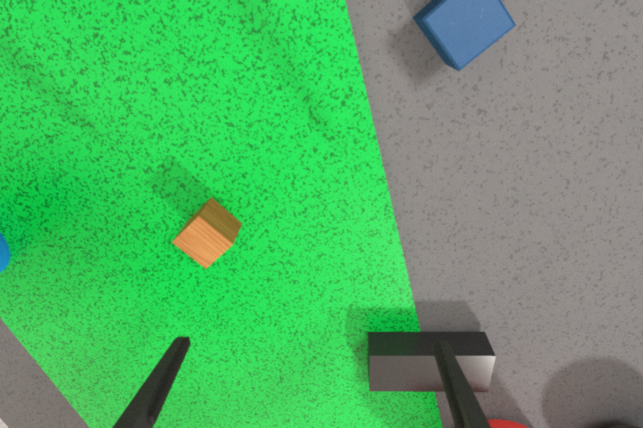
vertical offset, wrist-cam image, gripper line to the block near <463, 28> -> You need 11.7 centimeters up.
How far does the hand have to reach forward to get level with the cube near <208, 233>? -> It's 4.4 centimeters.
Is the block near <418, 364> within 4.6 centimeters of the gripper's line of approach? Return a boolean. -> False
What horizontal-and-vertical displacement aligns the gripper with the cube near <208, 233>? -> 5.2 centimeters to the left and 2.6 centimeters up.
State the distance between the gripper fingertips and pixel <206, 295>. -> Around 9.9 centimeters, I'd say.
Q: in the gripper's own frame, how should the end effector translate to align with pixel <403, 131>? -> Move 4.2 centimeters to the right and 7.1 centimeters up to align with pixel <403, 131>.
